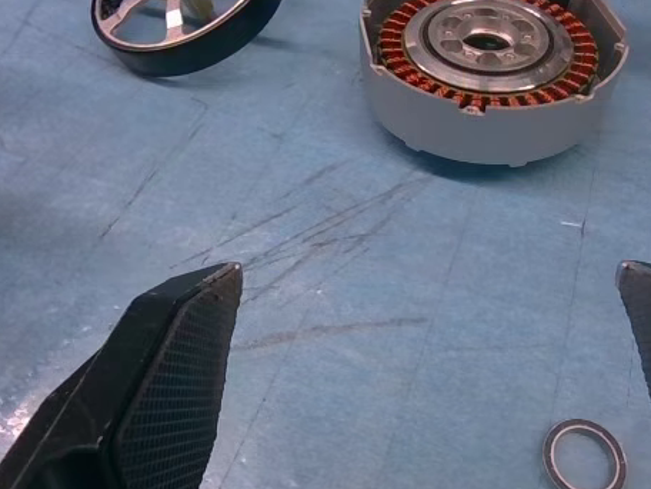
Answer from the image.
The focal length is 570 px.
The estimated distance from the spot at column 583, row 193 to the housing at column 493, row 57 is 6 centimetres.
As far as I can tell, the spot at column 223, row 80 is 25 centimetres from the camera.
The depth of the housing at column 493, row 57 is 21 centimetres.
The straight-line distance between the spot at column 483, row 86 and the spot at column 223, row 80 is 12 centimetres.
Along the camera's viewing axis, the spot at column 444, row 213 is 20 centimetres out.
The spot at column 294, row 236 lies at roughly 20 centimetres from the camera.
